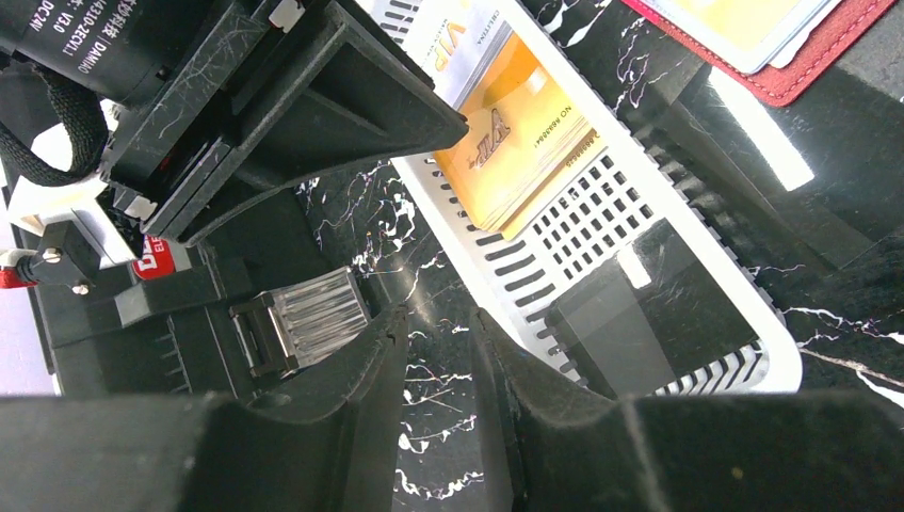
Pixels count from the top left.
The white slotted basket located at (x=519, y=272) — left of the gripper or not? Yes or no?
No.

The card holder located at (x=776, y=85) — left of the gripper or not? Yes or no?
No.

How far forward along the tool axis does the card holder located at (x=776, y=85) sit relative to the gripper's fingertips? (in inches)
2.7 inches.

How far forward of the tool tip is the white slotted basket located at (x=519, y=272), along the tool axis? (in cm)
7.1 centimetres.

